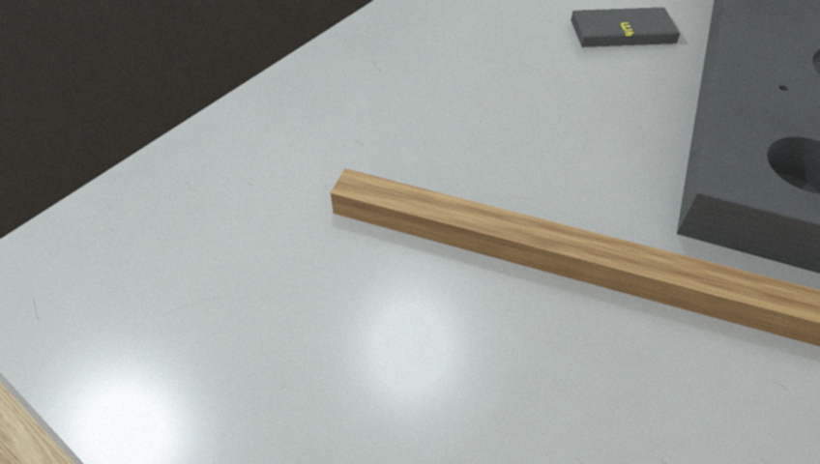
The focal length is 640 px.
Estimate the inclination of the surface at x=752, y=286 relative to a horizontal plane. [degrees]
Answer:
0
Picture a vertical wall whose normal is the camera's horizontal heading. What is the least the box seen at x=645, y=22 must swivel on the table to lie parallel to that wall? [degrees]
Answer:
4
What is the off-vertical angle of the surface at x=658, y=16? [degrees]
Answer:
90
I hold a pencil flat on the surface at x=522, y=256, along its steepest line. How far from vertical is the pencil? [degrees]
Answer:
0
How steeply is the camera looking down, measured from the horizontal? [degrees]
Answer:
50
